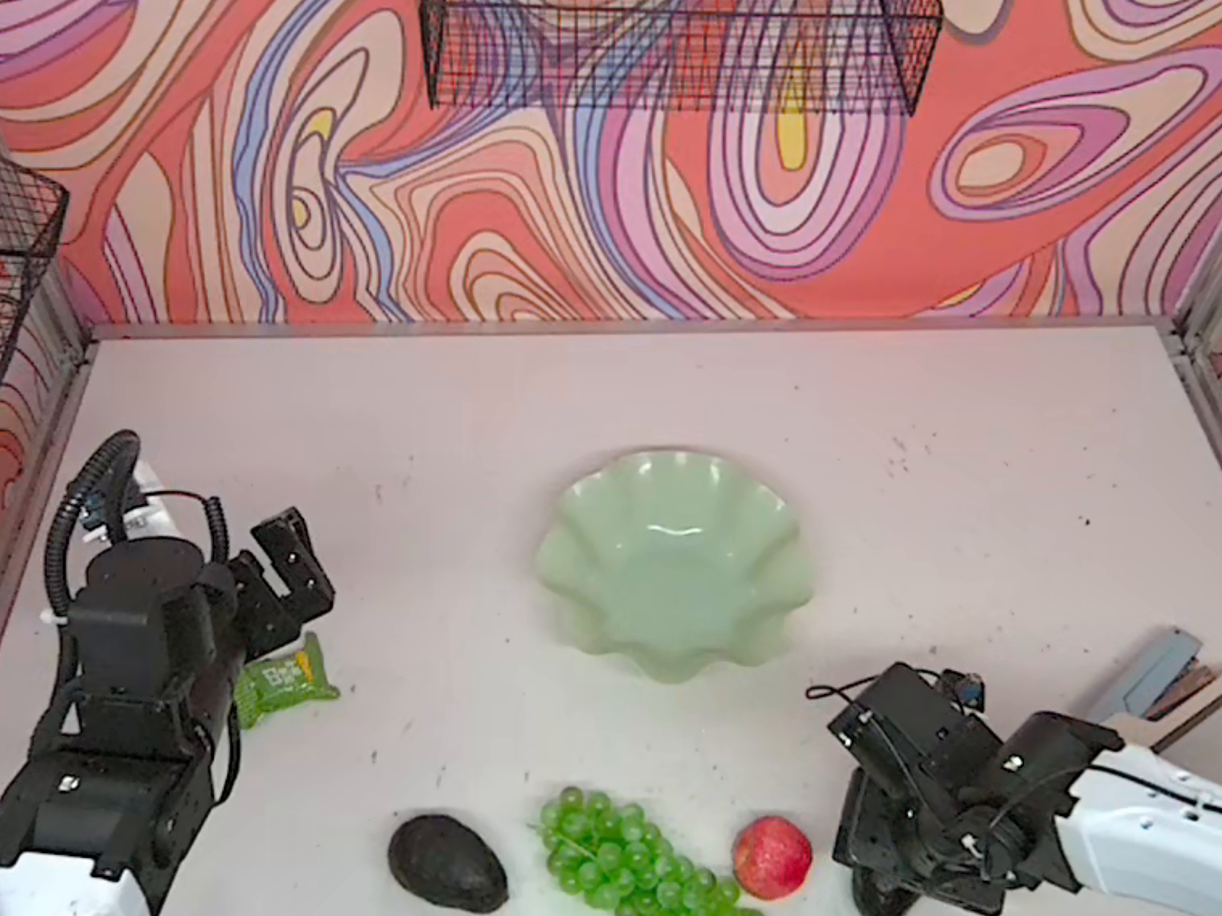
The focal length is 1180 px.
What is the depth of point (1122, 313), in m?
1.294
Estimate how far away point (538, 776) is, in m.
0.926
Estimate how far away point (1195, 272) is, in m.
1.243
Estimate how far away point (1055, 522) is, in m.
1.083
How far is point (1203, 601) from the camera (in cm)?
104.3
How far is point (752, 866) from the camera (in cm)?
83.7
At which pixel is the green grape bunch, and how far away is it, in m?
(606, 849), 0.828 m
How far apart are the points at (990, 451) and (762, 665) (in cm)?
38.2
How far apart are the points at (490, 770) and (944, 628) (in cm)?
40.1
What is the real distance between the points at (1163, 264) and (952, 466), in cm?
35.1
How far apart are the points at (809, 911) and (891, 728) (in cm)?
24.6
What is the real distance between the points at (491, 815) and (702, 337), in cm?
57.7
